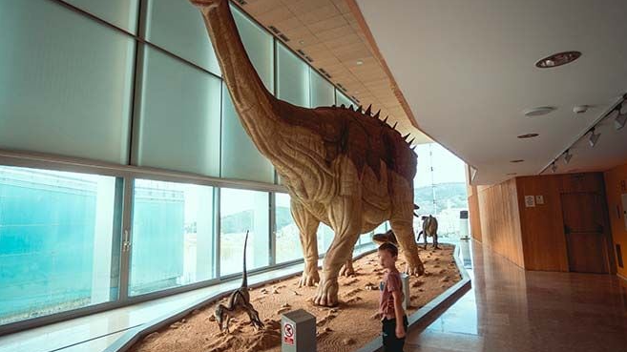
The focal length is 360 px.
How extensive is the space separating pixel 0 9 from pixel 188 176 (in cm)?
333

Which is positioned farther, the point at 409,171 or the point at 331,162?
the point at 409,171

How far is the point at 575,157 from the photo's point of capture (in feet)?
21.4

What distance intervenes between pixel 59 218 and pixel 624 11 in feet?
18.5

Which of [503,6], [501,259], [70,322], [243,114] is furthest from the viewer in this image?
[501,259]

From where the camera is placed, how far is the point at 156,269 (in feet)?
18.4

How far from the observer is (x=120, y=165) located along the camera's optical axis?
4.98m

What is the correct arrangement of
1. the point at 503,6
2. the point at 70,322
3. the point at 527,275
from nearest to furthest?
the point at 503,6 → the point at 70,322 → the point at 527,275

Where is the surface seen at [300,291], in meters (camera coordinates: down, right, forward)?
(1.63, -0.21, 5.21)

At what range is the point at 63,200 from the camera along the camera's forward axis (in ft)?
14.7

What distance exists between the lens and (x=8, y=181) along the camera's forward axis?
3.94m

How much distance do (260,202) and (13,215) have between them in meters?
5.09

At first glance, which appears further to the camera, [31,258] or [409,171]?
[409,171]

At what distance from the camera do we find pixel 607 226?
27.5ft

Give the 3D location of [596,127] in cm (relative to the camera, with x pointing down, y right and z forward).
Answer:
(-56, 316, 437)

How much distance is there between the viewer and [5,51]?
3.81 meters

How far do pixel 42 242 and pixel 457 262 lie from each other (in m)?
7.83

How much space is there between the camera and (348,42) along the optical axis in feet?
30.0

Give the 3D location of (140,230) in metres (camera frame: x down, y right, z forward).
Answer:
(0.84, -2.69, 5.43)

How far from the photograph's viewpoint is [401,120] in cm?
1652

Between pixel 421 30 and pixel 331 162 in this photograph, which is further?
pixel 331 162

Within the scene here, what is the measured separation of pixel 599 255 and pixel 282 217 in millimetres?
7102

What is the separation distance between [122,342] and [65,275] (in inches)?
88.1
